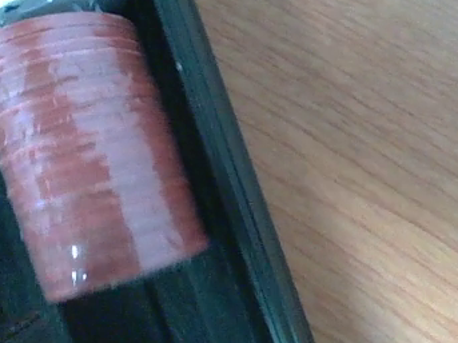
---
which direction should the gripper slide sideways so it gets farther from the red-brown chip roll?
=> right
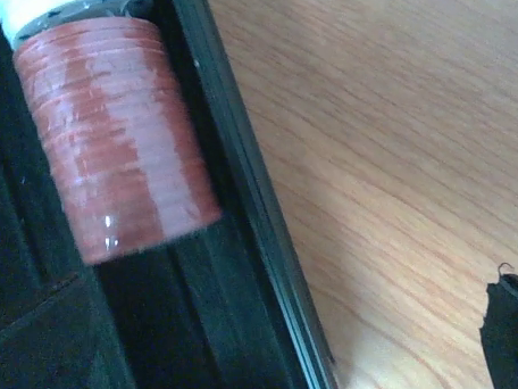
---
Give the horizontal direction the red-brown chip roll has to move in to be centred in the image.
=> right
